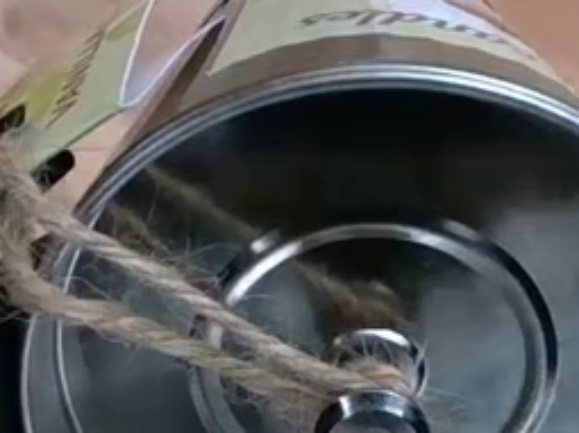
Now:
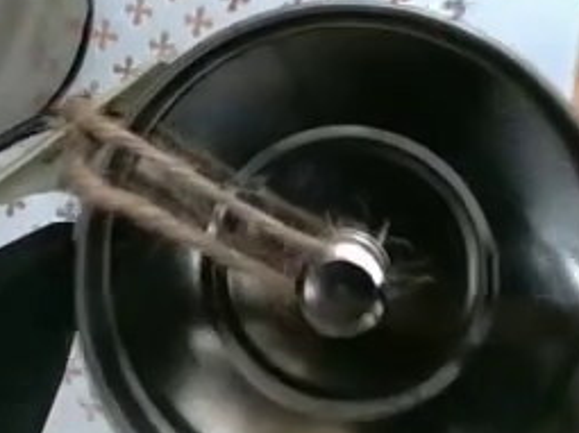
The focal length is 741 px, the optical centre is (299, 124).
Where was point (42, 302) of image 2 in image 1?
on the gripper
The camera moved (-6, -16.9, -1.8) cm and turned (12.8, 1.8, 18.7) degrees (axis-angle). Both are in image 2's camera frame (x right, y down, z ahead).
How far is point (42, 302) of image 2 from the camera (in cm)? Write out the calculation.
Match in image 1: it moves with the camera, so can't triangulate
Depth ≈ 9.1 cm
